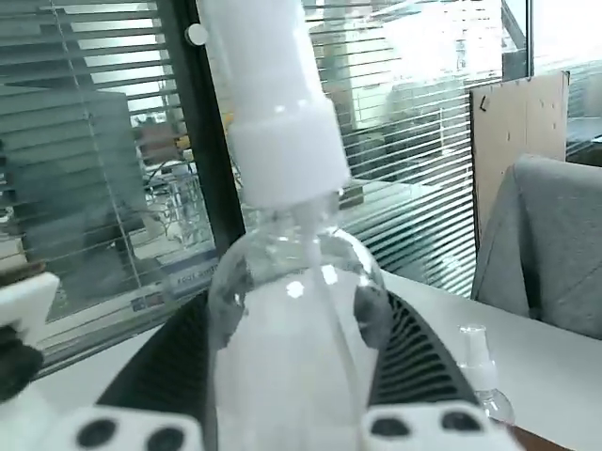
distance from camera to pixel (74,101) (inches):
26
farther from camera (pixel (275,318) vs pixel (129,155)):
pixel (129,155)
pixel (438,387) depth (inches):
3
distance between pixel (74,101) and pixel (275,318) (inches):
27
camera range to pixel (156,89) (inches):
28
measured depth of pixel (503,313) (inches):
24
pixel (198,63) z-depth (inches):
29
